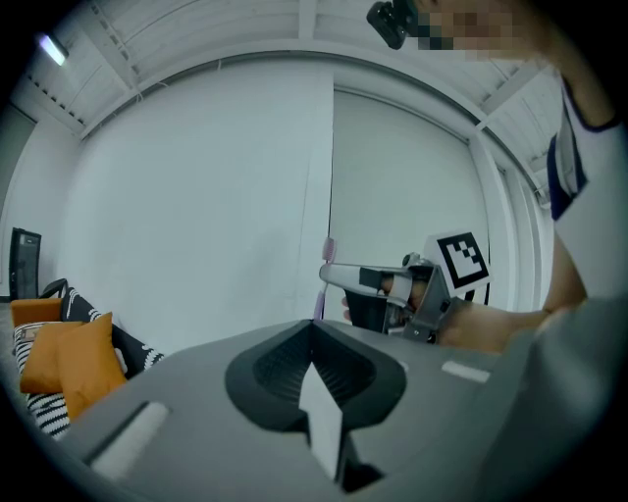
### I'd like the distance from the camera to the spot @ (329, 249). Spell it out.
twenty centimetres

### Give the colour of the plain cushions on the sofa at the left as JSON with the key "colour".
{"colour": "orange"}

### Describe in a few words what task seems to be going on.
Handling a thin purple object with a hand-held gripper

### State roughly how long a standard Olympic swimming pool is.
A standard Olympic swimming pool is 50 metres long.

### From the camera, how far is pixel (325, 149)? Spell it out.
fifty-seven centimetres

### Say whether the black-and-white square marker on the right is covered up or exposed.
Exposed

